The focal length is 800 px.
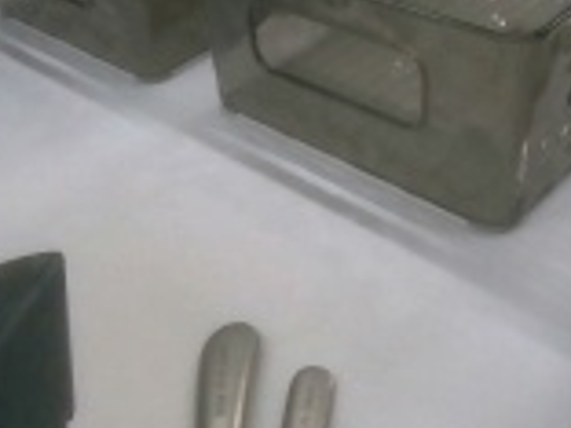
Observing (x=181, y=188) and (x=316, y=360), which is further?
(x=181, y=188)

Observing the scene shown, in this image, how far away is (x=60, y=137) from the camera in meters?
0.36

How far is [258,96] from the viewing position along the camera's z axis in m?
0.34

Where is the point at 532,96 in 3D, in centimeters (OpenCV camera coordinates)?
(7.6, -3.6, 25.0)

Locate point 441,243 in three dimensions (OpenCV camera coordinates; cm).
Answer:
(5.4, 1.1, 28.3)

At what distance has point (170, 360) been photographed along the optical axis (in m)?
0.25

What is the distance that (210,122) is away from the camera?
35.6 cm

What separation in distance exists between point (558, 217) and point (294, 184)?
0.324 ft

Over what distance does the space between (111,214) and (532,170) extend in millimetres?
157

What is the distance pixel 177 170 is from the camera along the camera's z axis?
33.1 centimetres

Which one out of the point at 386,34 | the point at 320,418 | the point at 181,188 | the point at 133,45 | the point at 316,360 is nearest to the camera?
the point at 320,418

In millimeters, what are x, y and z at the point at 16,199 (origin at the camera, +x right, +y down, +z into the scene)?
(-111, -6, 324)

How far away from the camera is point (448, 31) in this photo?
0.25 m

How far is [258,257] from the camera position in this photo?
0.933 feet

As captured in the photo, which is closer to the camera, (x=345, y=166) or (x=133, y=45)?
(x=345, y=166)

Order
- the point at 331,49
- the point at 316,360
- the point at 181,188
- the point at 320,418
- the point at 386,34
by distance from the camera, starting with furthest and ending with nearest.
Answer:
the point at 181,188 > the point at 331,49 > the point at 386,34 > the point at 316,360 > the point at 320,418

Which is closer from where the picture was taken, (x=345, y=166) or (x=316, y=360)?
(x=316, y=360)

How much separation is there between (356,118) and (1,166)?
0.16 m

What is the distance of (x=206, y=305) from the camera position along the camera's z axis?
268 mm

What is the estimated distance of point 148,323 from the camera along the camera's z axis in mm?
264

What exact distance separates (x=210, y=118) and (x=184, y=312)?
0.389ft

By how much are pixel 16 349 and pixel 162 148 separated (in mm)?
268

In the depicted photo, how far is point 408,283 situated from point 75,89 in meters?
0.21
